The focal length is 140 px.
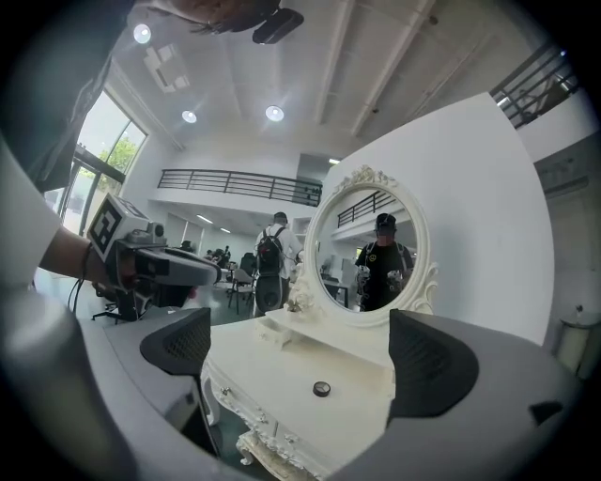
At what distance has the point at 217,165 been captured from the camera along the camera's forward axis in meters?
3.61

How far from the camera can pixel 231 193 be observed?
366.0 centimetres

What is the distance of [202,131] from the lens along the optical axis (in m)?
3.36

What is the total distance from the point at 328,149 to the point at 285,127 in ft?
5.01

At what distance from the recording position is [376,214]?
1.988ft

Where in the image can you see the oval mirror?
(368, 257)

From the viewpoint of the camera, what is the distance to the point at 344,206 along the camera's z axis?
0.70m

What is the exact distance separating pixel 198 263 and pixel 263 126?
5103 mm

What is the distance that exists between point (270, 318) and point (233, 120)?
530.4 cm

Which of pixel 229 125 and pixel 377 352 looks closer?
pixel 377 352

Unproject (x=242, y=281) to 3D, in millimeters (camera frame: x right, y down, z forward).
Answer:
(-1172, 860, 2762)

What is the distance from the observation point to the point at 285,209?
3.81m

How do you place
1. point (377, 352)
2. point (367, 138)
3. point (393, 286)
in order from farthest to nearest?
point (367, 138), point (393, 286), point (377, 352)

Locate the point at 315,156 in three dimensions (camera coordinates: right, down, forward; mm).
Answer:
(487, -2600, 4033)

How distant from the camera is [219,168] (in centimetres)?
362.0

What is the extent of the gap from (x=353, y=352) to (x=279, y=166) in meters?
4.43

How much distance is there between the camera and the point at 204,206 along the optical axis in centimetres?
353.7
